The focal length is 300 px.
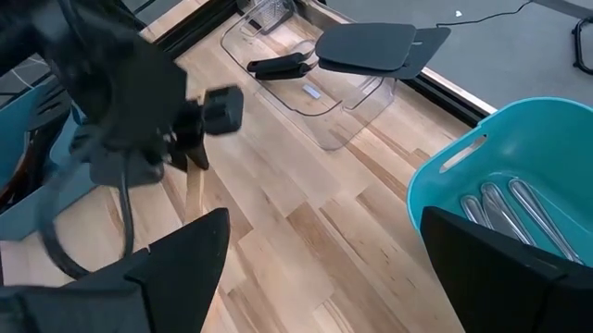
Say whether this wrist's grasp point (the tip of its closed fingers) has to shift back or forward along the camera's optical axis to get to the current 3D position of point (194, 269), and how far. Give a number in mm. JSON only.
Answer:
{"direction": "back", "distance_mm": 31}

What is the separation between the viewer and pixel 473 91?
4.530 feet

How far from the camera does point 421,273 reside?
34.9cm

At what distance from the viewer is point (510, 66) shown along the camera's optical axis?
4.555 feet

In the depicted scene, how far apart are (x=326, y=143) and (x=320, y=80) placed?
132 mm

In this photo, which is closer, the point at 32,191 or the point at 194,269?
the point at 194,269

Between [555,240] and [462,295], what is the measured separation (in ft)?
1.09

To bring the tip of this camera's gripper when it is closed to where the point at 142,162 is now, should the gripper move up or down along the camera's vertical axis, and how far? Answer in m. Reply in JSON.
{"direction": "up", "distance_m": 0.022}

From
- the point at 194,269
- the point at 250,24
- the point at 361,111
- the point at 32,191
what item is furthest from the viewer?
the point at 250,24

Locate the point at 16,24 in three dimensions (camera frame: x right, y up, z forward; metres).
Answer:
(-0.171, 0.085, 0.179)

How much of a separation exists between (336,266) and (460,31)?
1.65m

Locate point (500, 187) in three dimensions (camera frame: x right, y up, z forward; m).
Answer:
(0.242, -0.026, 0.363)

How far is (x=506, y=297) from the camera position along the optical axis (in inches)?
2.73

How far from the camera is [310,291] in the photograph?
373 mm

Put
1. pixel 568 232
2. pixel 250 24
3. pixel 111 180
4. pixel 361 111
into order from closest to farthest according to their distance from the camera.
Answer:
pixel 111 180 → pixel 568 232 → pixel 361 111 → pixel 250 24

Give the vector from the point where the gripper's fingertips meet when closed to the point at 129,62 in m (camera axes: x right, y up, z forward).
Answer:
(-0.118, 0.083, 0.076)

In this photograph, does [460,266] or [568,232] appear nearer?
[460,266]

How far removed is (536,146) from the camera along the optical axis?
32.0 centimetres

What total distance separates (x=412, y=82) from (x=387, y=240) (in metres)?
0.24

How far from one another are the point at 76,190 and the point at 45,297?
612 millimetres

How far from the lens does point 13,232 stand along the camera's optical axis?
0.52 meters

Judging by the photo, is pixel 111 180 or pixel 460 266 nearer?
pixel 460 266

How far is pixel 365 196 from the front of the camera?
40.9 centimetres

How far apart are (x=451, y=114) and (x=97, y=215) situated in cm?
60.2

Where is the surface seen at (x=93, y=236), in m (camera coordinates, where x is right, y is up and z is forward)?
(-0.355, -0.119, 0.505)

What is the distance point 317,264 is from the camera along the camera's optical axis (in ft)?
1.27

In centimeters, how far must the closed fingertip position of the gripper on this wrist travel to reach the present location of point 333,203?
31.2
